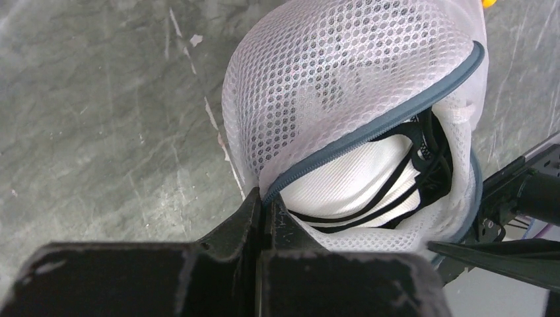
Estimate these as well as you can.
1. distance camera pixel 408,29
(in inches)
~4.9 inches
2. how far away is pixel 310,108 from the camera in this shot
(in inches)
~5.0 inches
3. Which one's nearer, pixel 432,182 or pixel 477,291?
pixel 432,182
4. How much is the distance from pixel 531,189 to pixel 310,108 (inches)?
~16.3 inches
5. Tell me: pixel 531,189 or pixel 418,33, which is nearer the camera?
pixel 418,33
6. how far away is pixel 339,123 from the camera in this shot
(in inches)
~4.4 inches
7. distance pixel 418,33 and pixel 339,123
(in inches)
~2.2 inches
